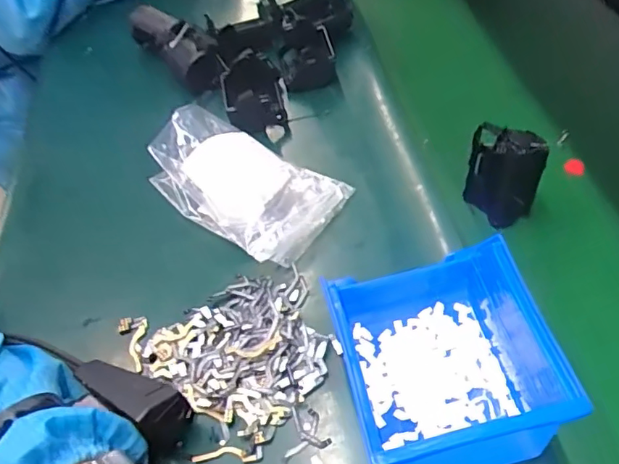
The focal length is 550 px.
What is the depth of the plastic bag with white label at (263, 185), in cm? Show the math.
Edges: (151, 140), (322, 231)
True span ≈ 15.6 cm
Span in pixels = √((322 − 151)² + (231 − 140)²) = 194 px
Depth = focal length × true span / span in pixels = 550 × 15.6 / 194 = 44.2 cm
